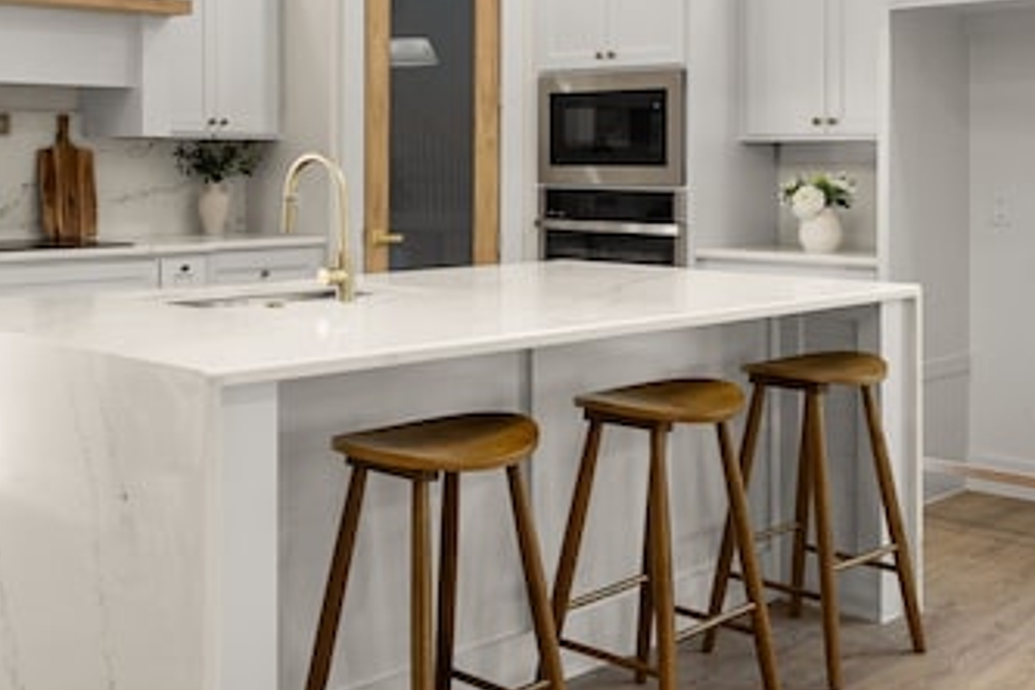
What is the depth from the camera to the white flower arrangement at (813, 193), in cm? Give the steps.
Edge pixels: (781, 200), (855, 184)
Physical span across the view ≈ 27.5 cm
Span in the image = sqrt((855 - 781)^2 + (200 - 184)^2) = 76 px
Focal length ≈ 1440 px
Distance = focal length * physical span / span in the image = 1440 * 27.5 / 76 = 521.1 cm
